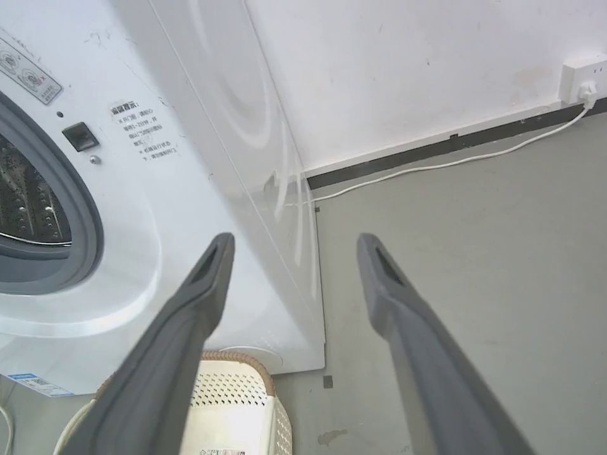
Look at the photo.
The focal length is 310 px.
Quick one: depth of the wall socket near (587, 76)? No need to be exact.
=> 27 inches
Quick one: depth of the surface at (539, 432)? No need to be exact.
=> 16 inches
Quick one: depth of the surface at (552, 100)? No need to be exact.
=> 30 inches
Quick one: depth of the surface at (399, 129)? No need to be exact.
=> 31 inches
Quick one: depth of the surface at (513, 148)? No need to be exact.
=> 31 inches
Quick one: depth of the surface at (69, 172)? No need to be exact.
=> 11 inches
